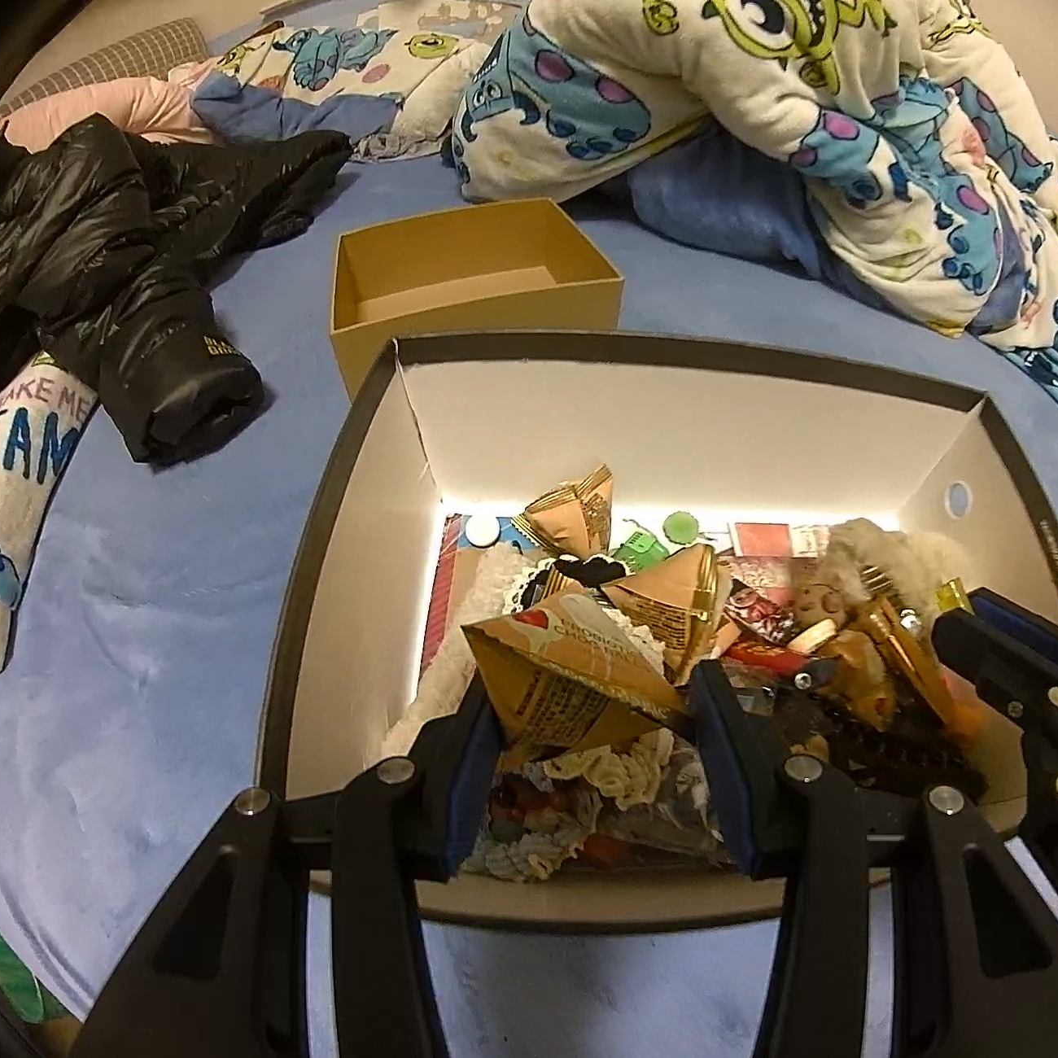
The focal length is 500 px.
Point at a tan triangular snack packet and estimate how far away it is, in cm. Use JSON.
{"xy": [565, 681], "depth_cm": 9.5}
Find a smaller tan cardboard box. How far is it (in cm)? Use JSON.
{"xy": [501, 266], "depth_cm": 41.9}
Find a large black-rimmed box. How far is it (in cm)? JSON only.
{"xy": [474, 417], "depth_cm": 23.2}
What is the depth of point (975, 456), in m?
0.217
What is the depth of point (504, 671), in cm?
9.3
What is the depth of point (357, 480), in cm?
17.3
